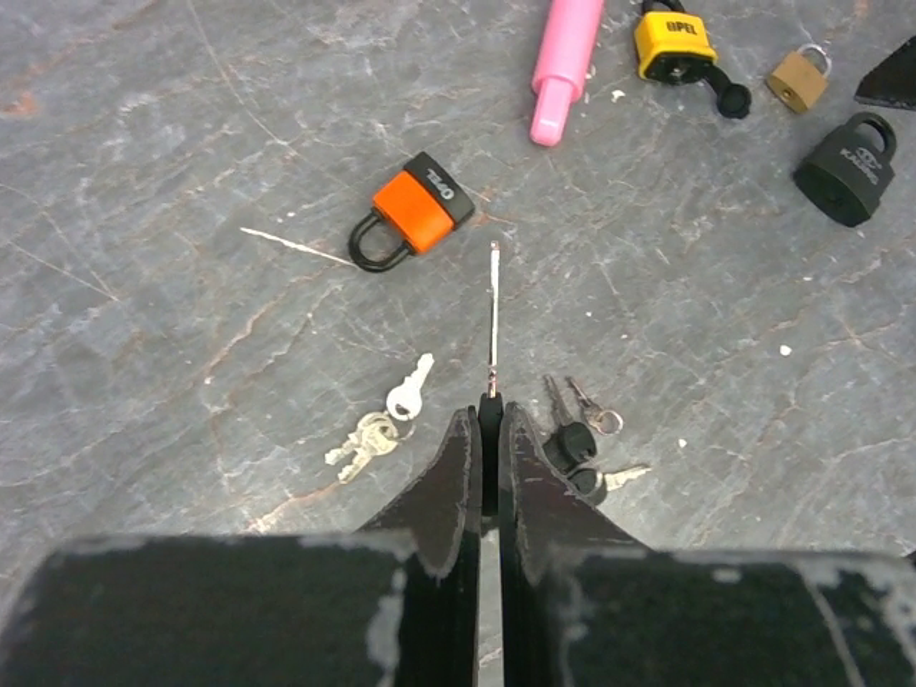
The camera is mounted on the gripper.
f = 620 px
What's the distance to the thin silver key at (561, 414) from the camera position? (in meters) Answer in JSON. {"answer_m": 0.362}
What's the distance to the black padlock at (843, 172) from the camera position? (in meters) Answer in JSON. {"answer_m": 0.408}
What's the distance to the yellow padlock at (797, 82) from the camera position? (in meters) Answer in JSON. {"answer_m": 0.434}
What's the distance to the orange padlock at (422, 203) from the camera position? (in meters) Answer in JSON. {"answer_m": 0.349}
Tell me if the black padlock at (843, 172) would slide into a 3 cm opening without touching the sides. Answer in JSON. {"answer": false}
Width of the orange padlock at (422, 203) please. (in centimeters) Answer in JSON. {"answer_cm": 4.2}
